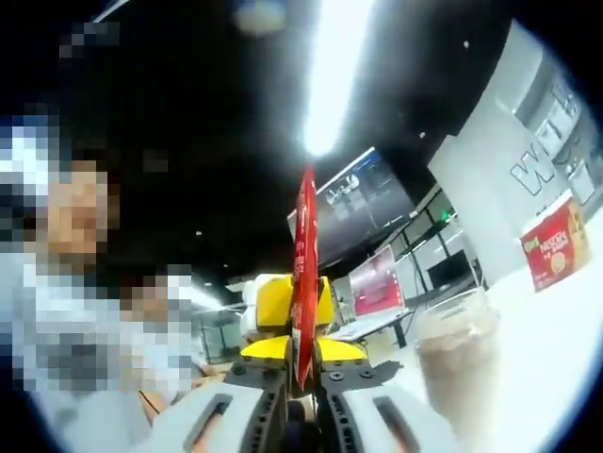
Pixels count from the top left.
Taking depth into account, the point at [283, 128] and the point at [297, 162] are 1.6 feet apart.
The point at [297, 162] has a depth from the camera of 7.1 feet.
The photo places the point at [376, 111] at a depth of 5.5 feet.
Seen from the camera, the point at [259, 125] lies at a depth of 5.5 feet.
